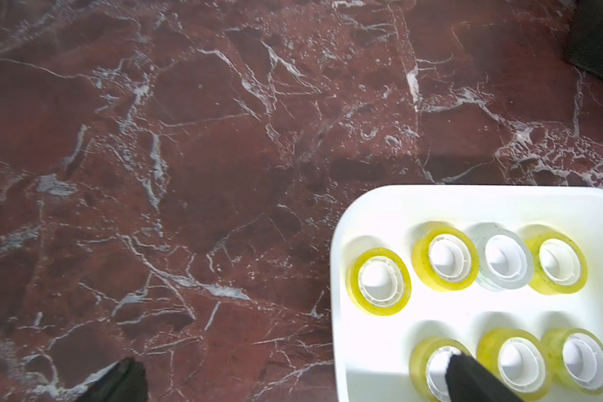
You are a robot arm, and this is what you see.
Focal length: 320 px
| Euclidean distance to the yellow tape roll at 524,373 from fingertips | 24 centimetres |
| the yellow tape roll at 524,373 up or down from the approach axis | down |
